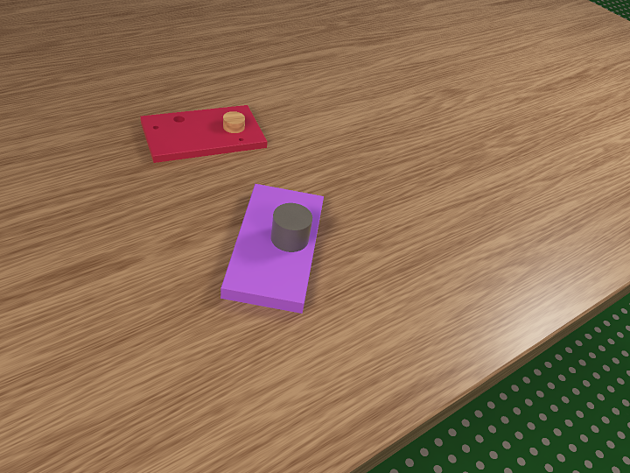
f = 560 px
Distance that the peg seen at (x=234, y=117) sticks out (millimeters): 11
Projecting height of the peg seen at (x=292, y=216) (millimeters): 25
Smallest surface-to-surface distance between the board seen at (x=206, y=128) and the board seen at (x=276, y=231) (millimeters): 63
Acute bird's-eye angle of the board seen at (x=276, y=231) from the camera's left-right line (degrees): 83
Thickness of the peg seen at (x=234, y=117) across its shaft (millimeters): 22
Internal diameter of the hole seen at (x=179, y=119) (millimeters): 11
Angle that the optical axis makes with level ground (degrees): 45
